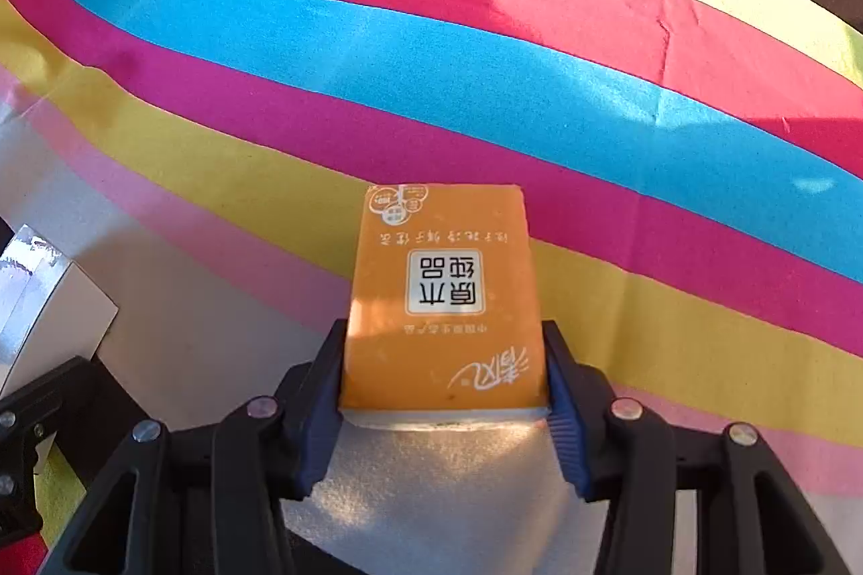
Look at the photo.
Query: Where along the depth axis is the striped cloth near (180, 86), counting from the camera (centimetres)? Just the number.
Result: 21.3
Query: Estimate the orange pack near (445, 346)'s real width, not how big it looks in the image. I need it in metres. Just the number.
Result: 0.049
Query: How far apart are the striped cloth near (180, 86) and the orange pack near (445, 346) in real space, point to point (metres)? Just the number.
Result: 0.236
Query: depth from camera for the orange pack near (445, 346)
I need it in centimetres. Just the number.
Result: 9.9
